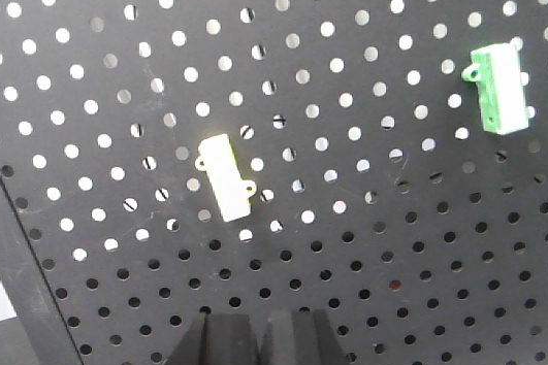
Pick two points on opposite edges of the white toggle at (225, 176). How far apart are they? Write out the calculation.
Actual span ≈ 3.8 cm
Edges: (206, 138), (246, 216)
Apparent span = sqrt((246 - 206)^2 + (216 - 138)^2) = 88 px
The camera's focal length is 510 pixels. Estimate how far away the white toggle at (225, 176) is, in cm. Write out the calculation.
Depth = focal length * actual span / apparent span = 510 * 3.8 / 88 = 22.0 cm
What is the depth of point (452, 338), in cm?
26.3
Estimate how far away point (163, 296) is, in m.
0.251
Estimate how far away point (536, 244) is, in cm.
25.1
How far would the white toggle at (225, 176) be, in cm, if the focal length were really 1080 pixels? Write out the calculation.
Depth = focal length * actual span / apparent span = 1080 * 3.8 / 88 = 46.6 cm
